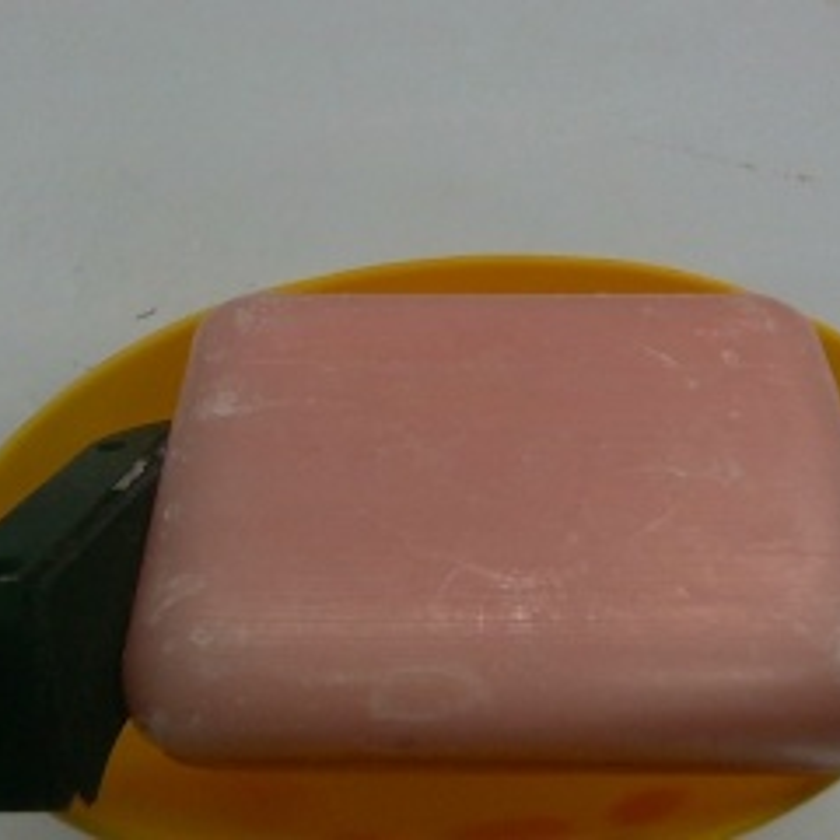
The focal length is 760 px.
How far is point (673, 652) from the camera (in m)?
0.06
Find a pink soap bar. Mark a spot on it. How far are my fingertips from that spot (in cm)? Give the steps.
Where the fingertips would meet: pixel (488, 470), depth ≈ 11.4 cm
Pink soap bar: pixel (519, 551), depth ≈ 6.8 cm
Ahead = object depth - fingertip depth = 6.8 - 11.4 = -4.6 cm
Right of the fingertips ≈ -0.1 cm
Down from the fingertips ≈ 0.4 cm
Total distance = √(ahead² + right² + down²) = √((-4.6)² + (-0.1)² + 0.4²) = 4.6 cm
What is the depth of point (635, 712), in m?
0.06
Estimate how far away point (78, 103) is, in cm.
19.0
